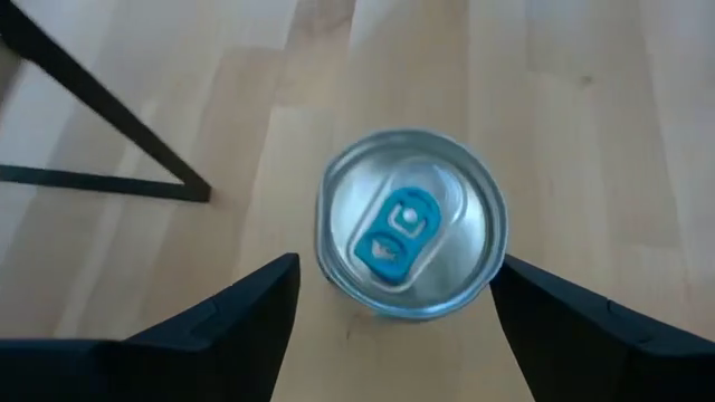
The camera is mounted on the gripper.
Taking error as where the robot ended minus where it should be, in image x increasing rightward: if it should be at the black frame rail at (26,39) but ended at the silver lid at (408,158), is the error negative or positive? Positive.
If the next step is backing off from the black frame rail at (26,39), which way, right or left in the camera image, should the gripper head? Right.
